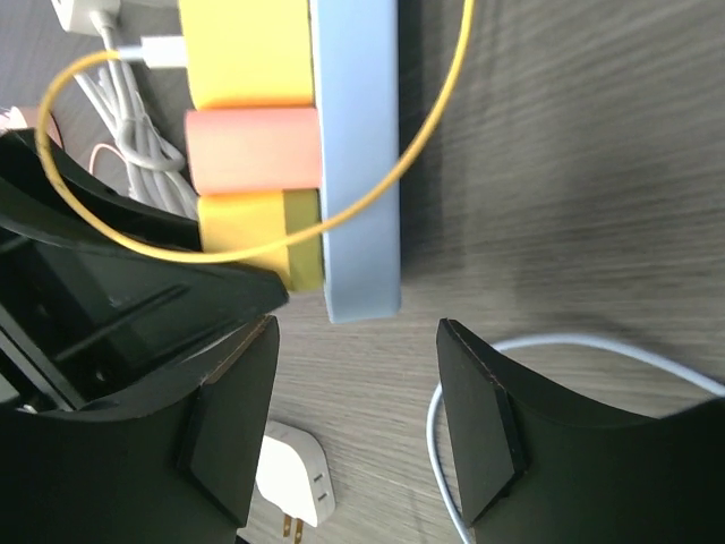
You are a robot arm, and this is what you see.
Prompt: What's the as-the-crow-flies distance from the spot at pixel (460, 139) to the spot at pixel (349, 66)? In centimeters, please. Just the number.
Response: 4.8

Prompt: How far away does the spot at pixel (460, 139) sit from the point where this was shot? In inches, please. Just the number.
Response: 6.3

